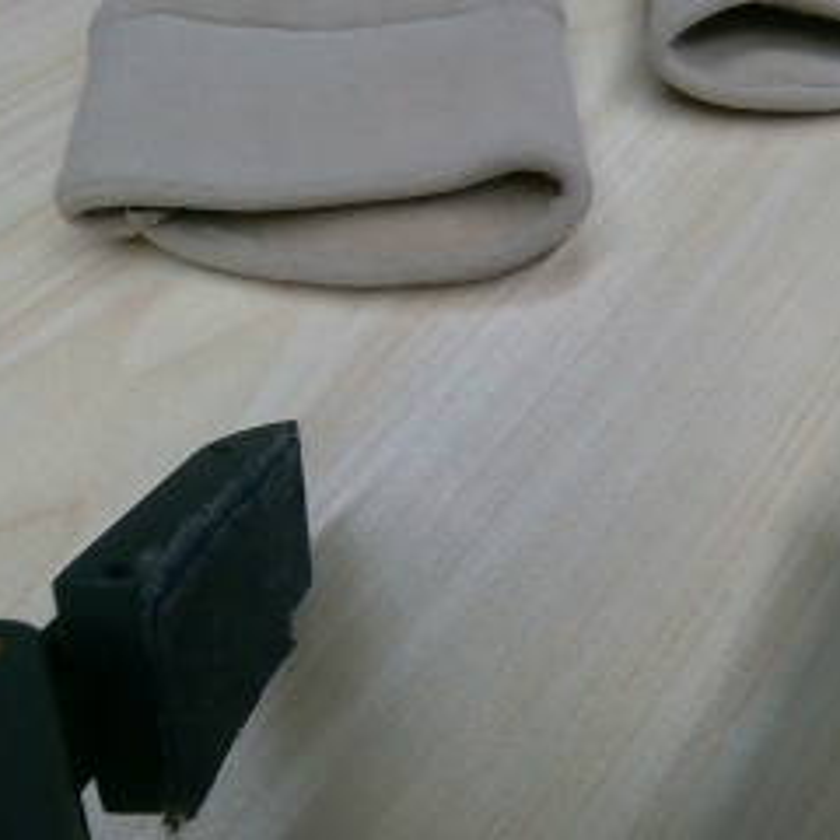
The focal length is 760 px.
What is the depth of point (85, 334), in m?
0.123
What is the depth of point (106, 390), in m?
0.118
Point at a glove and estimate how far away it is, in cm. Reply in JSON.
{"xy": [327, 141], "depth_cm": 13.5}
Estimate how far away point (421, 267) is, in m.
0.125
